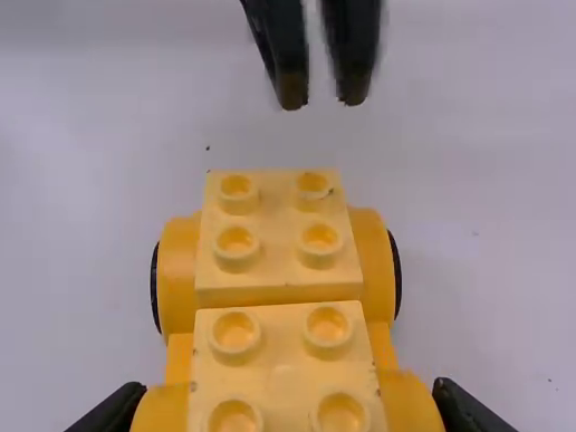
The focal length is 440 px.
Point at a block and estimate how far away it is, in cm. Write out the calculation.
Location: (276, 245)
Edge pixels: (199, 239), (352, 233)
Size in the image = sqrt((352 - 199)**2 + (239 - 233)**2) = 153 px
Actual size ~ 3.1 cm
Distance from the camera = focal length * actual size / size in the image = 440 * 3.1 / 153 = 8.9 cm
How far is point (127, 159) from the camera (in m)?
0.18
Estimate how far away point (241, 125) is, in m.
0.20
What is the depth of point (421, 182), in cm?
16.5
